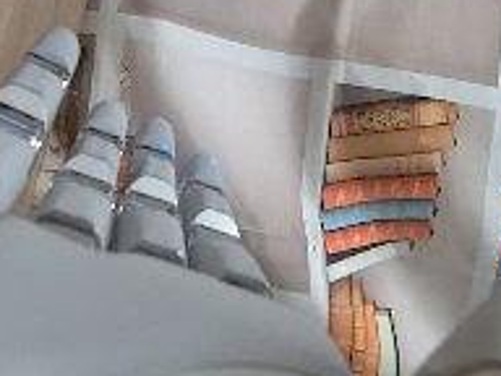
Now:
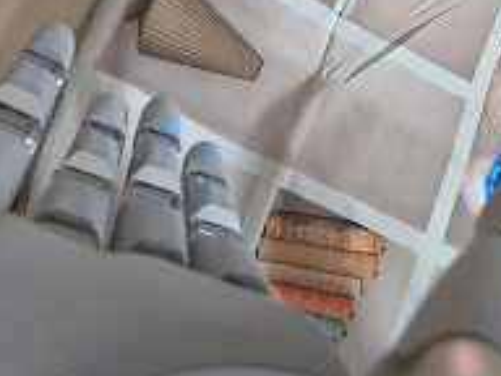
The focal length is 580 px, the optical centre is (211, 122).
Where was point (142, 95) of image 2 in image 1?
[173, 28]
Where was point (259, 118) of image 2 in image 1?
[298, 19]
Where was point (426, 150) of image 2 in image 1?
[479, 3]
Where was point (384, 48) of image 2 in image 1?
out of view
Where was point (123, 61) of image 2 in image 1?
out of view
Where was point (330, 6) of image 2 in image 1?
out of view
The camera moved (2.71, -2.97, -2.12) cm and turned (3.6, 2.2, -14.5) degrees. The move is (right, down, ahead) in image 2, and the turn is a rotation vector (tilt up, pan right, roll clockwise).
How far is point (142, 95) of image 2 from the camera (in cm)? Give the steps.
Same point in image 1: (173, 28)
Lens distortion: small, but non-square pixels can throw off triangulation
Depth ≈ 51.3 cm
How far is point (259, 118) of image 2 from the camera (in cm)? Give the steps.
Same point in image 1: (298, 19)
Lens distortion: small, but non-square pixels can throw off triangulation
Depth ≈ 54.8 cm
